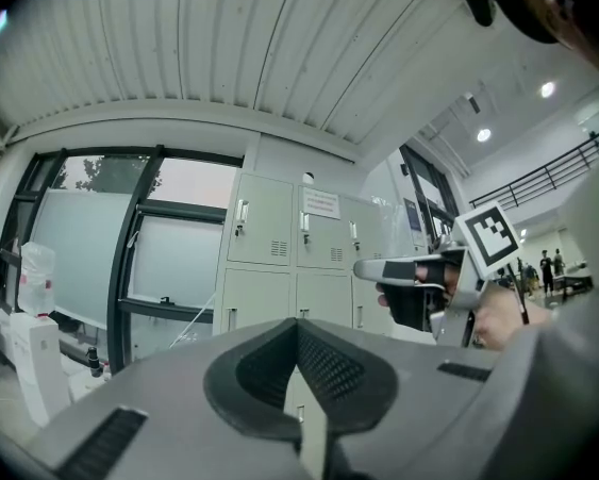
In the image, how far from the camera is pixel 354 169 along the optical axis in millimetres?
1759

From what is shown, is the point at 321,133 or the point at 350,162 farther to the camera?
the point at 350,162

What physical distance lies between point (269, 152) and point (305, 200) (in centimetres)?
90.7

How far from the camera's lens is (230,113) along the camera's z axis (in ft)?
3.96

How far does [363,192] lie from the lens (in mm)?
1693

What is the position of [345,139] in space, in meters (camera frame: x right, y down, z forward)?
(0.539, -1.166, 1.669)

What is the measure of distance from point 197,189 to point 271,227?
1162 mm

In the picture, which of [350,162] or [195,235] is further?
[350,162]

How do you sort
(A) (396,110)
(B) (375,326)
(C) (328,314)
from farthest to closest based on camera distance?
1. (A) (396,110)
2. (B) (375,326)
3. (C) (328,314)

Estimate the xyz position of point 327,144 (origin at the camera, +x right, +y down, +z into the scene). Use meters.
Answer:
(0.297, -1.013, 1.545)

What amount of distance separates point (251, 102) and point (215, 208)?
1.08 metres

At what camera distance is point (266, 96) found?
46.84 inches

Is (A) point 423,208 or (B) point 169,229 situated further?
(A) point 423,208

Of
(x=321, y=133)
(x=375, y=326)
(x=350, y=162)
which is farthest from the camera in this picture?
(x=350, y=162)

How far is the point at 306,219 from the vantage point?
777mm

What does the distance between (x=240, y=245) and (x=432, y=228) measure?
348.0cm

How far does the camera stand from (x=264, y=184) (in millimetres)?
745

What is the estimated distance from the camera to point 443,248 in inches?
5.63

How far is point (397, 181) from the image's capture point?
206.4 centimetres

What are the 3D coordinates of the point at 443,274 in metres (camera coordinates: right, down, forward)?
(0.152, 0.036, 0.137)

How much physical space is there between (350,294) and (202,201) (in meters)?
1.44

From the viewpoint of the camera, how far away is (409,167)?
3058 millimetres

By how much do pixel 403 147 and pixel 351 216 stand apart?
3.92 meters
